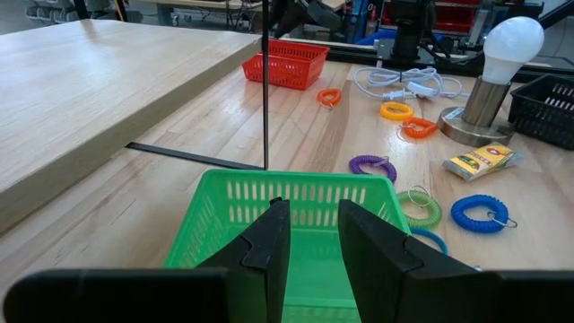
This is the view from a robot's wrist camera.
Tell me how wide the blue coil located at (482, 227) is. Answer: The blue coil located at (482, 227): about 0.055m.
